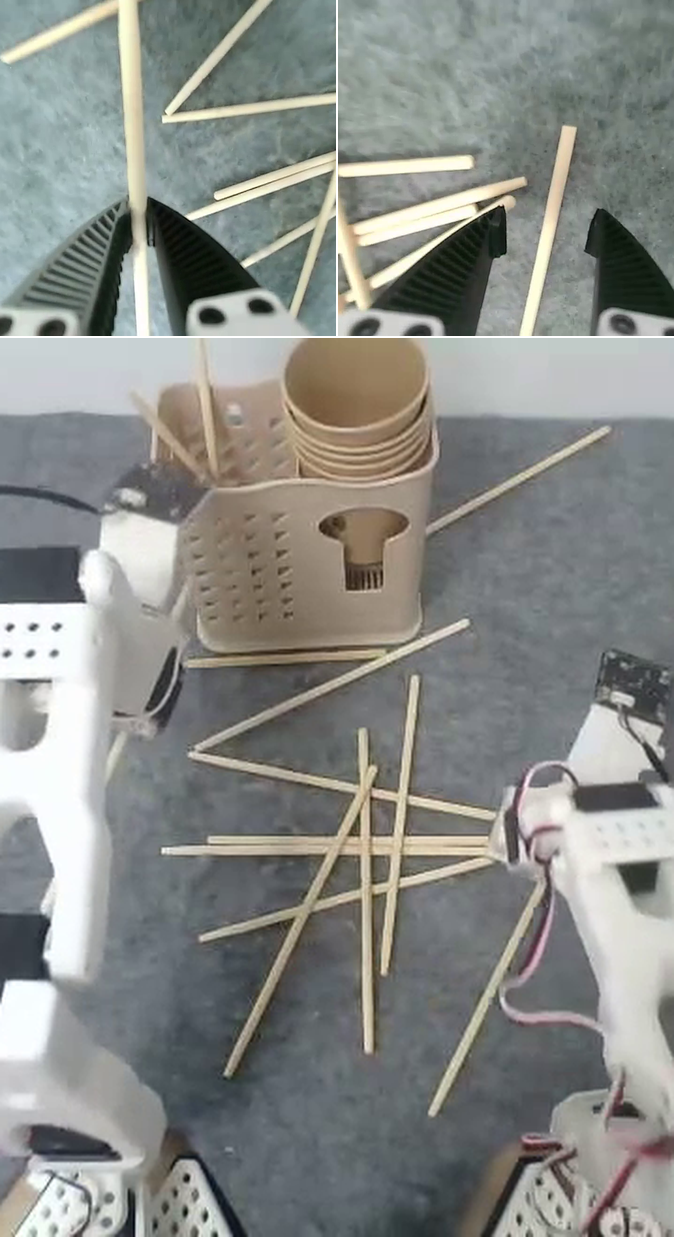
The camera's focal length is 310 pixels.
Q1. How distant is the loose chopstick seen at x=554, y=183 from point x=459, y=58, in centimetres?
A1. 6.2 centimeters

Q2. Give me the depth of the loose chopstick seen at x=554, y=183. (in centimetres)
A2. 12.7 centimeters

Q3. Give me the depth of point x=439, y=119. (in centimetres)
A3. 13.2 centimeters

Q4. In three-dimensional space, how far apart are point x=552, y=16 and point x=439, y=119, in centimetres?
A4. 6.0 centimeters

